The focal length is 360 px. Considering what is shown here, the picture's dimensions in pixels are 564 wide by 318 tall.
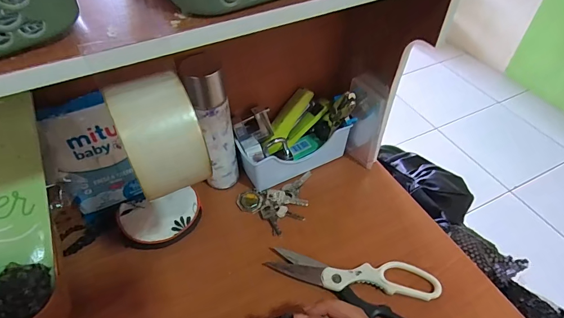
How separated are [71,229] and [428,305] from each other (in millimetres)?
447

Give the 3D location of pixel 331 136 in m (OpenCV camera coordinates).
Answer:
(0.071, -0.032, 0.513)

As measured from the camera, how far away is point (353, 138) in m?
0.55

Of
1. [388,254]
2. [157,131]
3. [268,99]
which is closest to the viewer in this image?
[157,131]

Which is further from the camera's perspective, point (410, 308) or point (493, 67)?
point (493, 67)

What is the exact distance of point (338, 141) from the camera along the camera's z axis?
52.8 centimetres

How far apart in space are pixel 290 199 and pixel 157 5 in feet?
1.05

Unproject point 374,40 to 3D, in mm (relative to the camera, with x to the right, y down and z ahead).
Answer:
(113, -145, 441)

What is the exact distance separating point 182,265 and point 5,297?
0.17 metres

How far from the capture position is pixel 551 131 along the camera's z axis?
1645 millimetres

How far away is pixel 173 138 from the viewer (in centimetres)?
23.1

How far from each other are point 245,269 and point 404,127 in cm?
165.9

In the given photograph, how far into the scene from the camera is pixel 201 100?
16.06 inches

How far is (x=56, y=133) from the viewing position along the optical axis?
0.38 m

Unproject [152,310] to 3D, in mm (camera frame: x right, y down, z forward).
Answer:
(-143, 168, 397)

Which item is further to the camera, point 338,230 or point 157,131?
point 338,230

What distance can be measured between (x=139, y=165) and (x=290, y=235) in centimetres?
27.6

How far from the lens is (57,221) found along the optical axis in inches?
17.81

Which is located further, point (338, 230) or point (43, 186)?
point (338, 230)

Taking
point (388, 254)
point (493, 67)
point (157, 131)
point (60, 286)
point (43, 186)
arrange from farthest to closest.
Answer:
point (493, 67) → point (388, 254) → point (60, 286) → point (43, 186) → point (157, 131)

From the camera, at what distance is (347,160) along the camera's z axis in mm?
552

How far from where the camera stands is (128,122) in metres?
0.22

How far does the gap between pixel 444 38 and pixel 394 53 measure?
77.27 inches
